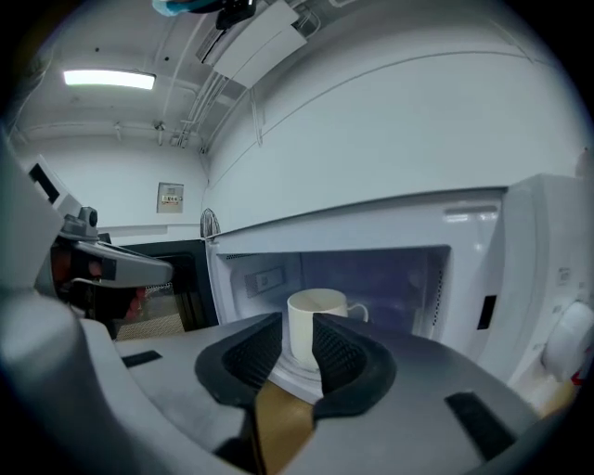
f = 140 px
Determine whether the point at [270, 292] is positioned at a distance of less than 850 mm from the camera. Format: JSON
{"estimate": true}
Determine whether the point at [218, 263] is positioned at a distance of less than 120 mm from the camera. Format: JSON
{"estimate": false}
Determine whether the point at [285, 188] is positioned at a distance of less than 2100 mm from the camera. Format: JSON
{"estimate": true}
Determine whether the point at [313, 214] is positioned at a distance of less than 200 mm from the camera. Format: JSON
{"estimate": true}
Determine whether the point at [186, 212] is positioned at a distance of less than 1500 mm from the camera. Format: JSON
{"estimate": false}
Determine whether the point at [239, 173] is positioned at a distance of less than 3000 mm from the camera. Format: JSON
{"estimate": true}
